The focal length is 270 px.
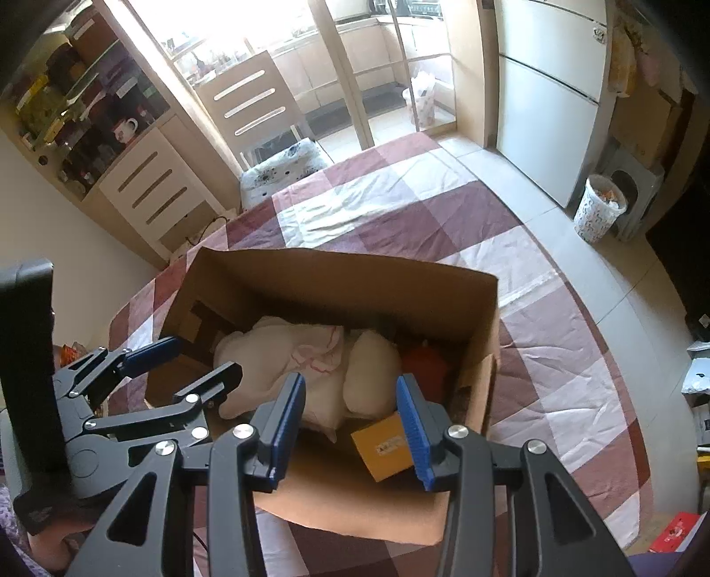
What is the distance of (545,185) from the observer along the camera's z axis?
0.971 meters

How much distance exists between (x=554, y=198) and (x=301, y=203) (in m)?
1.213

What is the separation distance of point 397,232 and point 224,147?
1.031 metres

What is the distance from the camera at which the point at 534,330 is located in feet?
0.831

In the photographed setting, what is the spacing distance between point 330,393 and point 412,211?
0.910 feet

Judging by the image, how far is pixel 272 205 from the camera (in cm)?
45.6

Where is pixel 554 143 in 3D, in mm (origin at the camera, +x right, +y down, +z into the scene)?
(873, -674, 768)

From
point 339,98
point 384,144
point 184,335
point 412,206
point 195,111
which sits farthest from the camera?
point 339,98

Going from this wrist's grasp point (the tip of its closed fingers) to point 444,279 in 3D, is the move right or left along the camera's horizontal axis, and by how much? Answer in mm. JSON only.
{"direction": "right", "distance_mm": 54}

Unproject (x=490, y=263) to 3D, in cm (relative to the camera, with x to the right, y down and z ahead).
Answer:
(17.1, -4.5, 30.1)

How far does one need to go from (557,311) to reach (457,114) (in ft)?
4.868

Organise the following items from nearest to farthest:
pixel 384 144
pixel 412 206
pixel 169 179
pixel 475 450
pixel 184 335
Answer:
pixel 475 450 < pixel 184 335 < pixel 412 206 < pixel 384 144 < pixel 169 179

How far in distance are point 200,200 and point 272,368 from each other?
1094 mm

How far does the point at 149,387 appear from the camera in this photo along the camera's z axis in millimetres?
158

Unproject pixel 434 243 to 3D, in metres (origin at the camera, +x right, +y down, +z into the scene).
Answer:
(0.107, -0.073, 0.335)

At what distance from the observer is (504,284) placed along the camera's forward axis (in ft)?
0.938

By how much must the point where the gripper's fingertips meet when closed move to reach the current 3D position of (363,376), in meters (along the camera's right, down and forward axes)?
(0.008, 0.020, 0.069)

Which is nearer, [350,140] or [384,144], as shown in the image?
[384,144]

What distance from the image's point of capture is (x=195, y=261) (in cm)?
19.0

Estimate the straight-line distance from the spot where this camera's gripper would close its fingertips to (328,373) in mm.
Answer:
86

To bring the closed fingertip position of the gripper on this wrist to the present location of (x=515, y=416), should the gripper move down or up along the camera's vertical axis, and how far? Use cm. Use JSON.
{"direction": "down", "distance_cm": 8.4}

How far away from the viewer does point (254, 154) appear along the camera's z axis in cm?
112.4

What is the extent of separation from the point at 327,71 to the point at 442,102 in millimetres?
728

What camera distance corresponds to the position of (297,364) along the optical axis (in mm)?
215

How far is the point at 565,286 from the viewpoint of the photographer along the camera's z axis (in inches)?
10.16

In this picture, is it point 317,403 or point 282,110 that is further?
point 282,110

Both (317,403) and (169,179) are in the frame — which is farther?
(169,179)
